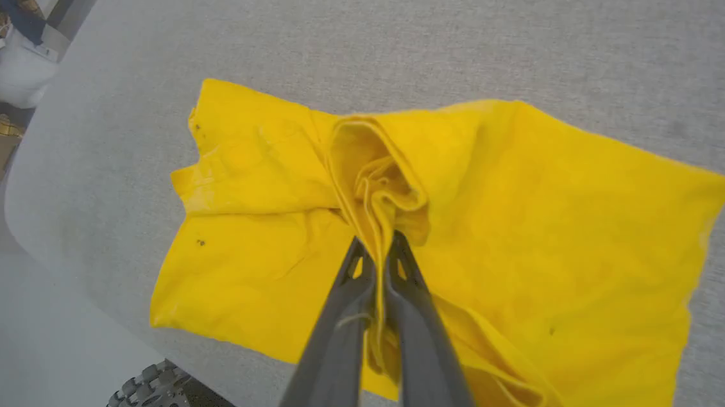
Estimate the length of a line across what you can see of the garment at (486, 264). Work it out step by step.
Physical span ≈ 32.9 cm
Endpoints: (180, 169), (688, 327)
Span in the image = √((688 − 180)² + (327 − 169)²) = 532 px
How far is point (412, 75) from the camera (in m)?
0.22
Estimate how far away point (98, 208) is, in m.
0.32
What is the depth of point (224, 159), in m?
0.23
